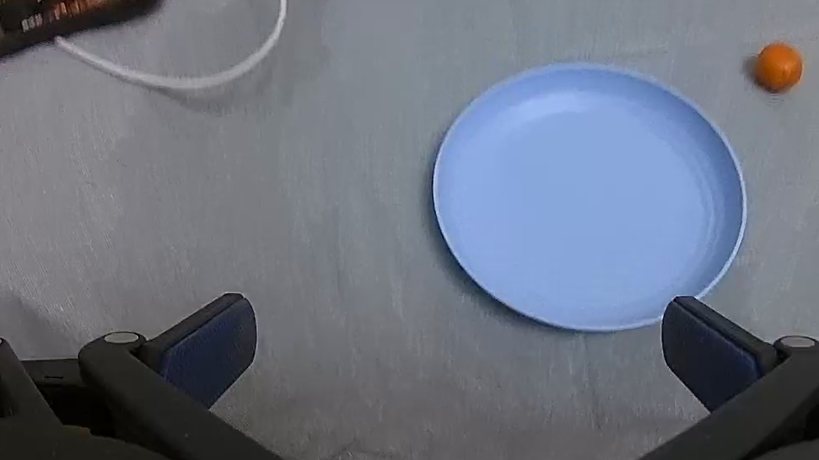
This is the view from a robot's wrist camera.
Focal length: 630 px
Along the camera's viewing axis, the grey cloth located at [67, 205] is 24.4 cm out.
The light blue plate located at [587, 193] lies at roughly 39.5 cm from the camera.
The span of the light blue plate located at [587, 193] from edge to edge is 19.5 cm.
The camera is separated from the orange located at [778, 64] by 43.1 cm.
